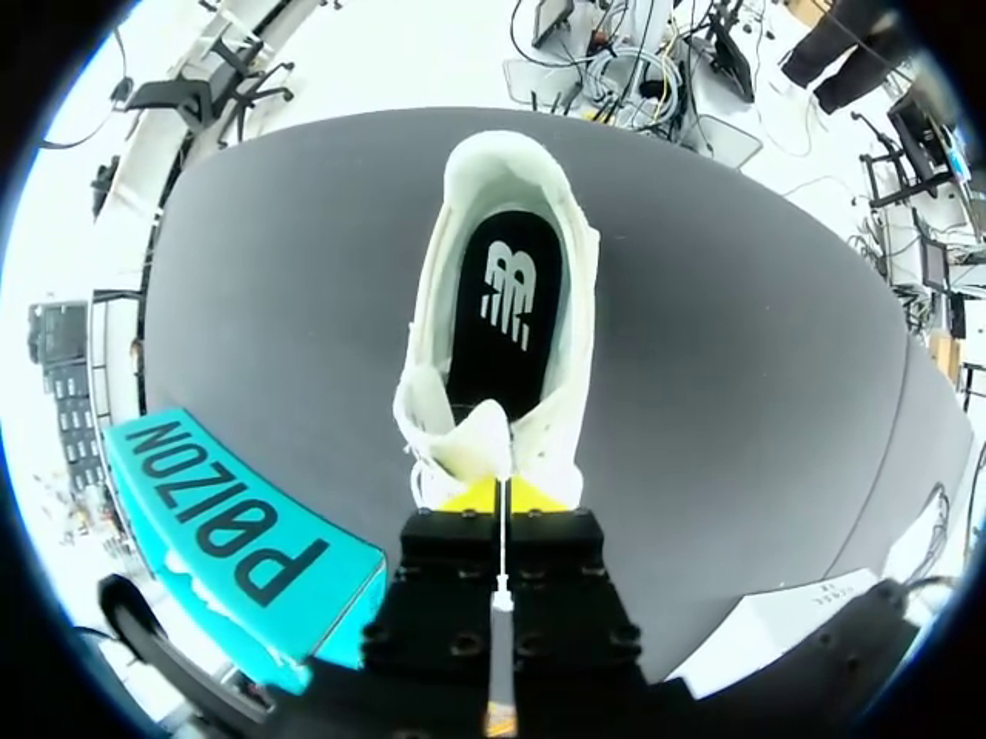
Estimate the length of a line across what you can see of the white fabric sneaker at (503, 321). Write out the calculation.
True size ≈ 8.1 cm
Edges: (414, 315), (594, 329)
Size in the image = sqrt((594 - 414)^2 + (329 - 315)^2) = 181 px
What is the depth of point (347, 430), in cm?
25.3
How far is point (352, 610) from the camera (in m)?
0.18
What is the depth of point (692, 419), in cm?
20.9
